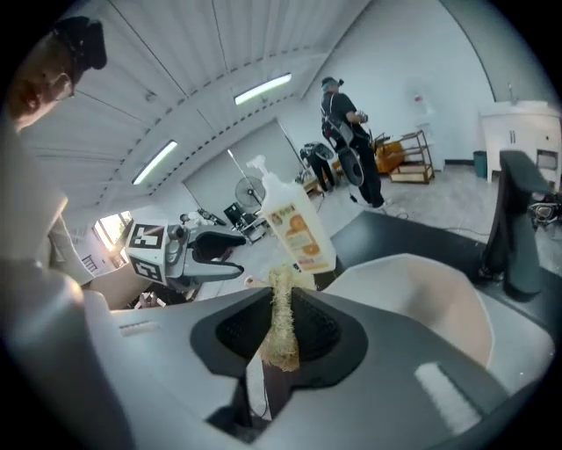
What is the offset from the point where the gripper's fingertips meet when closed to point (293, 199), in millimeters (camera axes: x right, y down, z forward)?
(29, -98, 157)

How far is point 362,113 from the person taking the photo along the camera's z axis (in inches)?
43.53

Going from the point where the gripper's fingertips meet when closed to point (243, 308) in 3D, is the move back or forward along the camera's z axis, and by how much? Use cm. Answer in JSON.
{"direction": "back", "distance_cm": 3.4}

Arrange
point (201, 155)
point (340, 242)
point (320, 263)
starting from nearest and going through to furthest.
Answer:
point (320, 263) → point (340, 242) → point (201, 155)

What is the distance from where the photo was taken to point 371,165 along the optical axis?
130.4 centimetres

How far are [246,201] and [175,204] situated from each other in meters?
2.441

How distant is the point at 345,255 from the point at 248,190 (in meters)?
3.376

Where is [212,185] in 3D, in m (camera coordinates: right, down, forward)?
(-2.131, -1.099, 3.626)

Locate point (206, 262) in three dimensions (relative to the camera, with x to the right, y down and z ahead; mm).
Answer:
(-122, 64, 191)

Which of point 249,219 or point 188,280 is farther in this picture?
point 249,219

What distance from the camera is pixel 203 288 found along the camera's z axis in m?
2.517

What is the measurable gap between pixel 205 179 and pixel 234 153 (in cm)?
117.4

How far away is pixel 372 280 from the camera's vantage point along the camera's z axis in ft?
0.782

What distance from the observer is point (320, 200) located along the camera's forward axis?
300.1 cm

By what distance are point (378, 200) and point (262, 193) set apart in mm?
2873

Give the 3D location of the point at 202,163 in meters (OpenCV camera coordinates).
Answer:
(-2.334, -1.697, 3.305)

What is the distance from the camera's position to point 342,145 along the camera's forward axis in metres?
1.328

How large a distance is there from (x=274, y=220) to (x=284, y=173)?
3.892m

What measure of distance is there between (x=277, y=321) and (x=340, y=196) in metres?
2.852

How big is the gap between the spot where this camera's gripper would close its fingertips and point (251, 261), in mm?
2545

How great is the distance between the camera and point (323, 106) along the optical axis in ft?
3.839

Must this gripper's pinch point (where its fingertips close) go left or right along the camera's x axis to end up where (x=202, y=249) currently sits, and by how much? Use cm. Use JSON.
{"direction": "left", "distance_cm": 15.1}

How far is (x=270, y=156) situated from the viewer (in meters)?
3.677

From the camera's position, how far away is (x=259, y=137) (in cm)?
345.2

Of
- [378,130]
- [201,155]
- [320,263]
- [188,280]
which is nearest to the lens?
[188,280]

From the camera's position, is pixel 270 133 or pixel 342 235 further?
pixel 270 133

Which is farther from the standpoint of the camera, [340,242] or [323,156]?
[323,156]
